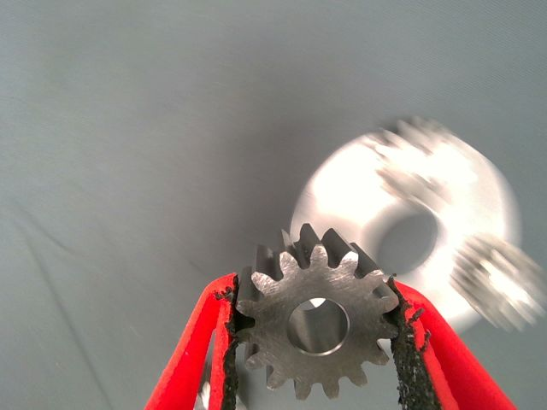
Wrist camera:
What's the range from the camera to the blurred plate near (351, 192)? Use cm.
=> 19.4 centimeters
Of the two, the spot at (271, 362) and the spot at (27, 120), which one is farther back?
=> The spot at (27, 120)
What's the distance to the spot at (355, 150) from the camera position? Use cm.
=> 19.4 centimeters
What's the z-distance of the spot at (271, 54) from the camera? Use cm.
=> 17.7 centimeters
